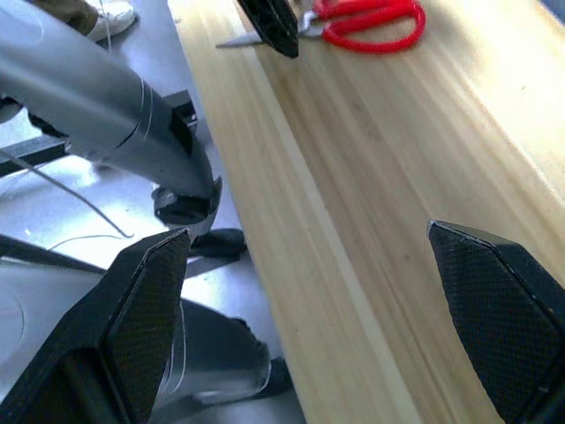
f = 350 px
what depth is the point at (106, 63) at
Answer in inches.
Estimated at 12.9 inches.
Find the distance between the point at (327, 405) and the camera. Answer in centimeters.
Estimated at 17.6 centimeters.
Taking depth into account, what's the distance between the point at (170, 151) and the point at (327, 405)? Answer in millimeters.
It's about 323 millimeters.
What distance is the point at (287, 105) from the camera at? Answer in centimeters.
Close to 25.5 centimeters.
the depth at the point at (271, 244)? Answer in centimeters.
21.1 centimeters, roughly.
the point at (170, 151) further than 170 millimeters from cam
Yes.
